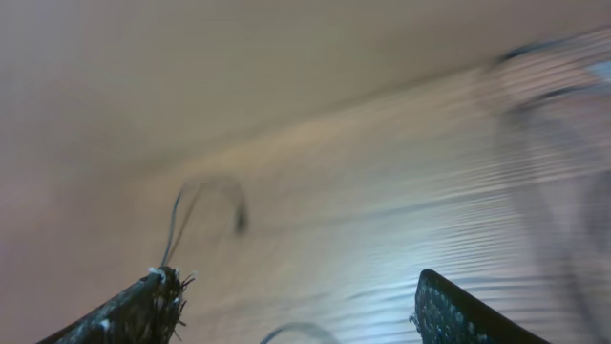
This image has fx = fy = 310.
**Camera-to-spot at pixel x=453, y=260 range in millimetres?**
325 millimeters

**From the camera, how far is the spot at pixel x=267, y=247 in millimetres?**
421 millimeters

**Which of the spot at pixel x=291, y=237 and the spot at pixel x=579, y=241 is at the greater distance from the camera?**
The spot at pixel x=291, y=237

**For this image, determine the depth of the spot at pixel x=492, y=199. Answer in millimetres.**
336 millimeters

